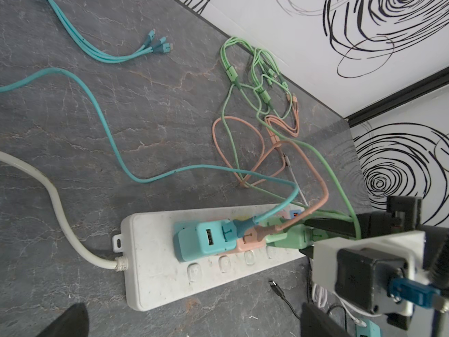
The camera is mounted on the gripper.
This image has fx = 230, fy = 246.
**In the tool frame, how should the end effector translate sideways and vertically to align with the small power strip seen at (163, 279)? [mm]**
left 28 millimeters; down 81 millimeters

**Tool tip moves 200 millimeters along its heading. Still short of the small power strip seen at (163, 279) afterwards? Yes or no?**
no

